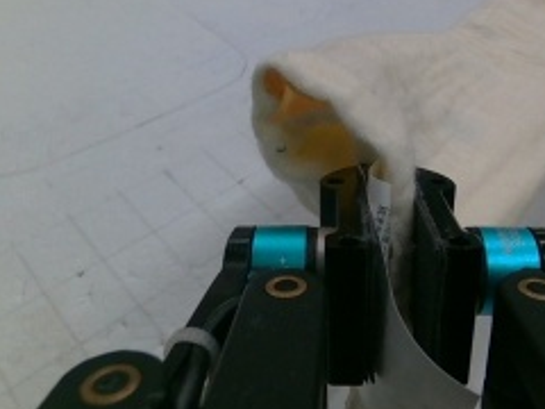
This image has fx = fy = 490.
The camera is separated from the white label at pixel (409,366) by 8 cm.
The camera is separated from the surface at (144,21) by 29 cm.
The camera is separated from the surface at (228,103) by 24 cm.
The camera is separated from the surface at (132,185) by 20 cm.
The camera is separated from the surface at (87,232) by 19 cm.
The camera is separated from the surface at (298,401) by 6 cm.
